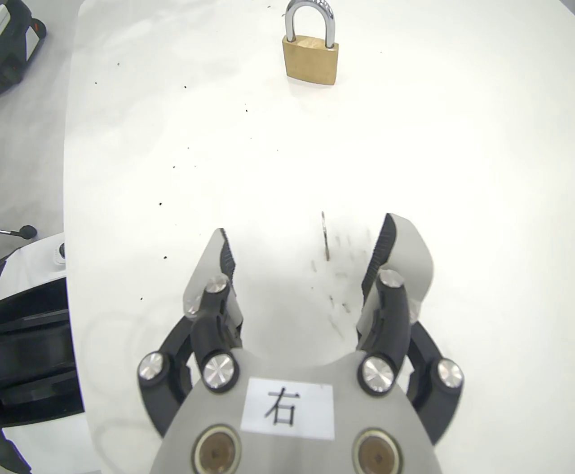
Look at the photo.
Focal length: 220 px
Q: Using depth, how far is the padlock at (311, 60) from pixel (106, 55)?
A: 25 centimetres
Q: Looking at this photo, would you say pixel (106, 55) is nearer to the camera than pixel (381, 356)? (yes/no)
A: no
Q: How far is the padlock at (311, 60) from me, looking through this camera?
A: 17 centimetres
